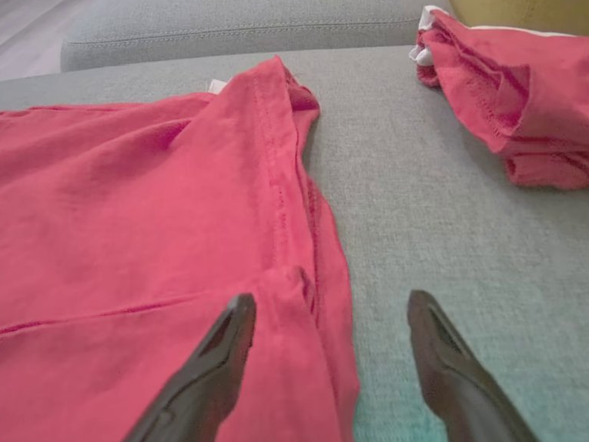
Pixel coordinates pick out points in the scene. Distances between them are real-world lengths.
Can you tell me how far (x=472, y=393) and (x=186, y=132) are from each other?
18.1cm

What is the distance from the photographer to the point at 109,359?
12.9 centimetres

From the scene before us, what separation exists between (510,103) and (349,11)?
393mm

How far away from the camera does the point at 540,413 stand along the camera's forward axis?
10.3cm

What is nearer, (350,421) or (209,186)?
(350,421)

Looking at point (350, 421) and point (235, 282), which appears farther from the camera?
point (235, 282)

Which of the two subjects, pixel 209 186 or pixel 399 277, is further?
pixel 209 186

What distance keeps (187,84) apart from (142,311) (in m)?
0.196

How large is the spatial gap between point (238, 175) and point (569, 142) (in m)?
0.143

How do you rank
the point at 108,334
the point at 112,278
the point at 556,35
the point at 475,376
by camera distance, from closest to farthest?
the point at 475,376 < the point at 108,334 < the point at 112,278 < the point at 556,35

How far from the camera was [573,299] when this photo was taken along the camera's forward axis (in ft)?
0.424

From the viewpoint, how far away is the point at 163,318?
0.134 metres

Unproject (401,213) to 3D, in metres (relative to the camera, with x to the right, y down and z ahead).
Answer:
(0.047, -0.003, 0.167)

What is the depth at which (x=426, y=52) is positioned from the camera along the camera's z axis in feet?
0.806

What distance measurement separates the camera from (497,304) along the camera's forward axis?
0.427 feet

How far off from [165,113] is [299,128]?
76 mm

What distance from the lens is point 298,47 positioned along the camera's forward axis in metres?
0.502

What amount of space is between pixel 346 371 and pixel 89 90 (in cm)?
27.8

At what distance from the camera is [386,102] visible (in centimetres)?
24.1

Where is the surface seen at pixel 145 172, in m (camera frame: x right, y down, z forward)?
(-0.073, -0.023, 0.199)

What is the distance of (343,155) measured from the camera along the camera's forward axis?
20.1 centimetres

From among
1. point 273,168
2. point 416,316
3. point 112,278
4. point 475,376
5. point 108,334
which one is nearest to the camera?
point 475,376

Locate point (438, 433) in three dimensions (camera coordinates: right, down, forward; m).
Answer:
(0.043, 0.063, 0.102)
